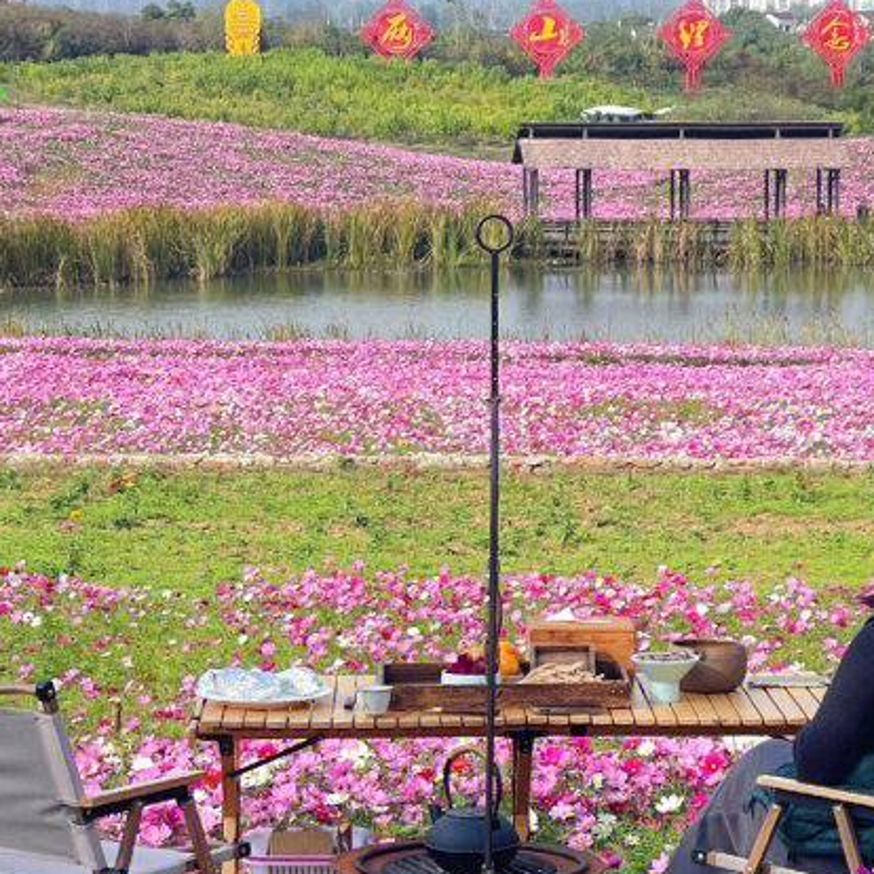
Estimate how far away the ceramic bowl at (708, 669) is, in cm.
646.5
